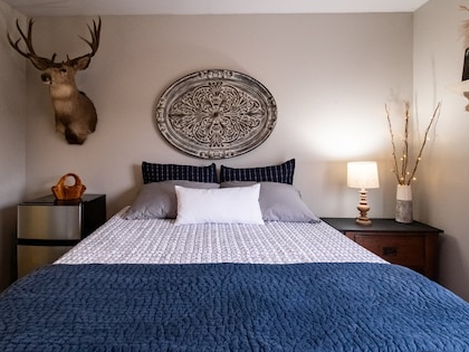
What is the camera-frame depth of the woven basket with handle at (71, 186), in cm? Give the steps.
Edge pixels: (51, 187), (86, 187)
True span across the line of sight ≈ 28.5 cm
Span in the image = 86 - 51 = 35 px
Focal length ≈ 330 px
Depth = focal length × true span / span in the image = 330 × 28.5 / 35 = 268.7 cm
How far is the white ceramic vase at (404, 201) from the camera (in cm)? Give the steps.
Edge pixels: (403, 184), (403, 223)
True span across the line of sight ≈ 32.0 cm
Span in the image = 223 - 184 = 39 px
Depth = focal length × true span / span in the image = 330 × 32.0 / 39 = 270.8 cm
